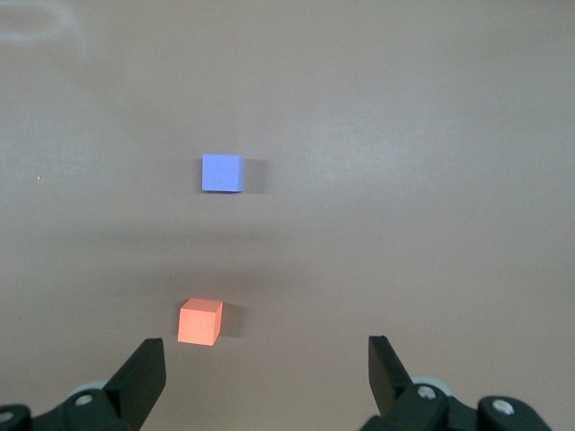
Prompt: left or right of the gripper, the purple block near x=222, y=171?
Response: Left

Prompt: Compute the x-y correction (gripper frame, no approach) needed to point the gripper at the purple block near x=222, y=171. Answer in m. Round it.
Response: 0.10 meters left / 0.09 meters up

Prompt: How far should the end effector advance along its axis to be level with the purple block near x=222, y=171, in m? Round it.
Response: 0.42 meters

